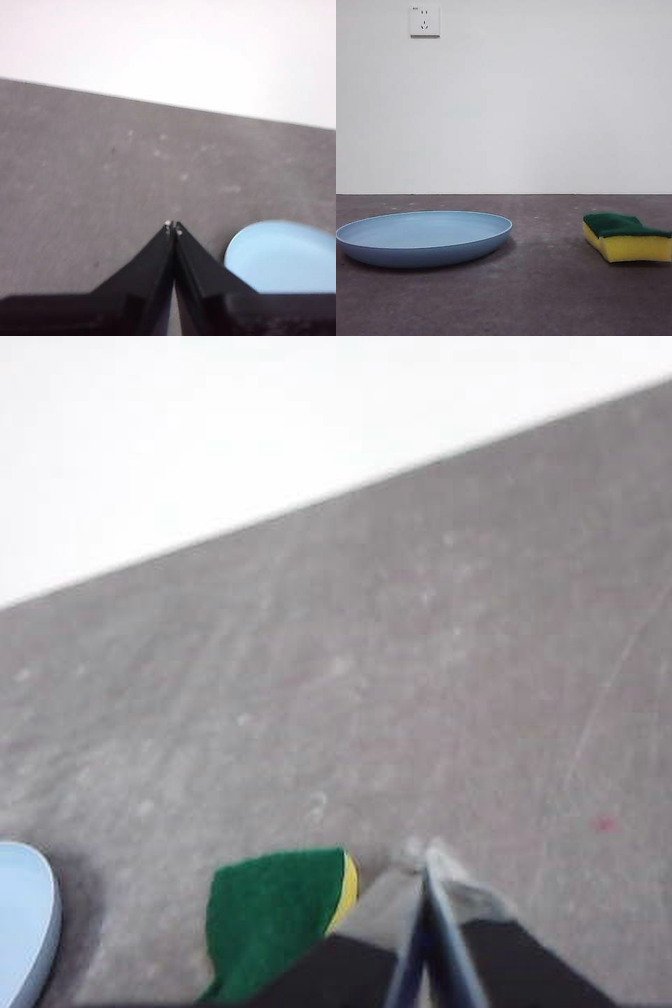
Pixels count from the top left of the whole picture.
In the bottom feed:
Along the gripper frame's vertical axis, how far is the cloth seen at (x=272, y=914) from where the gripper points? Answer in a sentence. Jog 12 cm down.
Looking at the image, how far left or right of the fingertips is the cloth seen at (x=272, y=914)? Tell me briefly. Roughly 7 cm left for the cloth seen at (x=272, y=914).
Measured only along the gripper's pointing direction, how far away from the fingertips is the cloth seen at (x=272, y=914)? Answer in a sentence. It's 15 cm.
